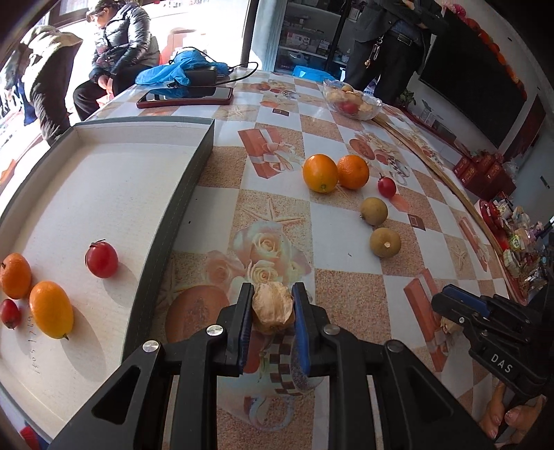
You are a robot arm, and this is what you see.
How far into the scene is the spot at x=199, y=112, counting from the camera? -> Close to 25.7 cm.
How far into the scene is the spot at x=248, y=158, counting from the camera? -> Close to 20.7 cm.
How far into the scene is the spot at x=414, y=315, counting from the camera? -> Close to 14.3 cm.
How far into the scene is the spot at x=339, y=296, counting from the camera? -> Close to 14.4 cm.
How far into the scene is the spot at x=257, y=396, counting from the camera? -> Close to 9.7 cm.
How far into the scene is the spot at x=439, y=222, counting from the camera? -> Close to 22.3 cm.
